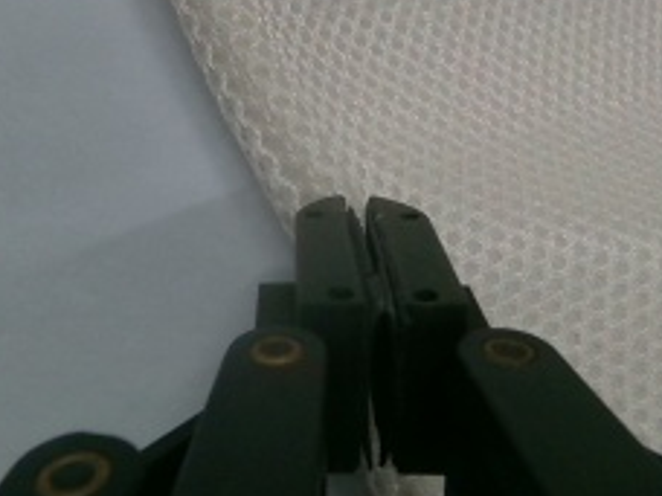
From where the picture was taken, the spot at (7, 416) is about 4 inches away.
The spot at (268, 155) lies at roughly 4 inches from the camera.
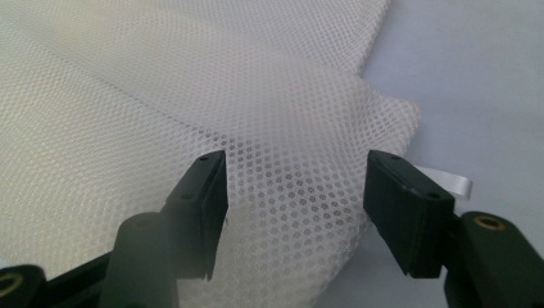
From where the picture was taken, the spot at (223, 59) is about 7 inches away.
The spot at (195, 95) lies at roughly 7 inches from the camera.
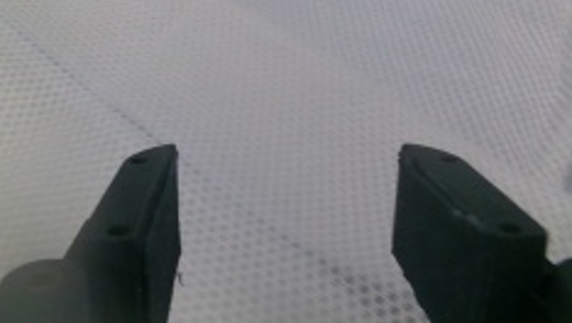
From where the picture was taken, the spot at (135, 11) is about 10 inches away.
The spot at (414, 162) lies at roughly 4 inches from the camera.
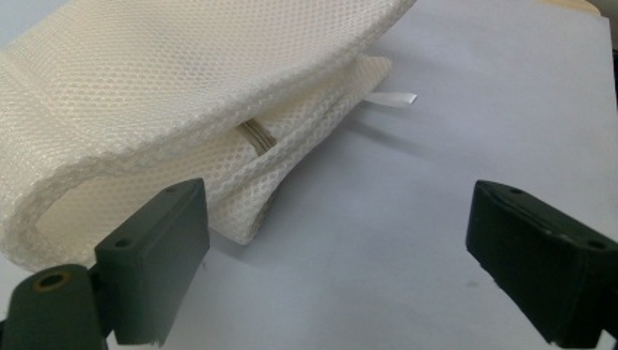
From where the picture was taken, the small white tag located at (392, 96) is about 9 inches away.
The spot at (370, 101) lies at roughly 9 inches from the camera.
